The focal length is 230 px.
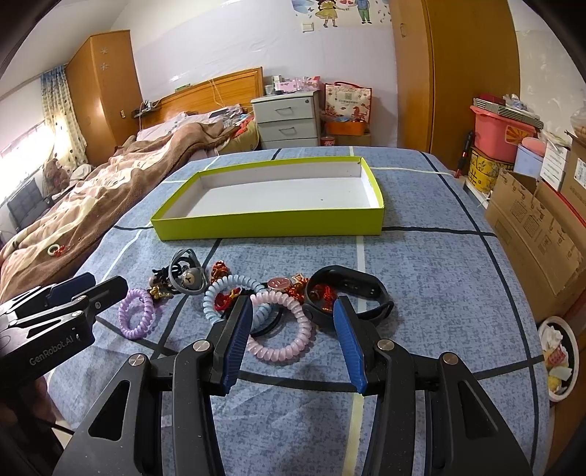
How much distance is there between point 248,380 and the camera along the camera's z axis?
0.130 m

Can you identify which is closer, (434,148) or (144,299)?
(144,299)

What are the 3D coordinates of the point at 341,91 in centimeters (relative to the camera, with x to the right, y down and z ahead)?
(35.6, -110.8, 131.1)

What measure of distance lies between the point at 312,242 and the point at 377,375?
170mm

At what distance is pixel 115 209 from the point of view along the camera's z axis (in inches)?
21.35

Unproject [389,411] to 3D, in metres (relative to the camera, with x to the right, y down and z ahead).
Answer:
(0.027, 0.046, 0.046)

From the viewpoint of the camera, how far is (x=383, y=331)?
0.477ft

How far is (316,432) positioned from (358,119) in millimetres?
1737

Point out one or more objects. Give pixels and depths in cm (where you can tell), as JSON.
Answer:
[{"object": "pink coil band", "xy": [282, 331]}, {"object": "light blue coil band", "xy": [223, 293]}, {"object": "trash bin", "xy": [559, 359]}, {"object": "purple coil band", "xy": [136, 318]}, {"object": "black wristband", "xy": [349, 290]}, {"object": "empty yellow-green box", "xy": [271, 224], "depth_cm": 22.7}]

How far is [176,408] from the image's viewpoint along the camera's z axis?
45 millimetres

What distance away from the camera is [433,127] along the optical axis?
794 mm

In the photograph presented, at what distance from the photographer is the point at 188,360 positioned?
2.58 inches

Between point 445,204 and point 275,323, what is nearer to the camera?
point 275,323

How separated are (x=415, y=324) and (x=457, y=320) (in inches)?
1.54

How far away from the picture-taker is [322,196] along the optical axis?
28.9cm

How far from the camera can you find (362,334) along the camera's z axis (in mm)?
83

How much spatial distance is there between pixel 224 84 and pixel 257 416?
204.6 centimetres

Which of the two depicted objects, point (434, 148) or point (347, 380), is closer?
point (347, 380)
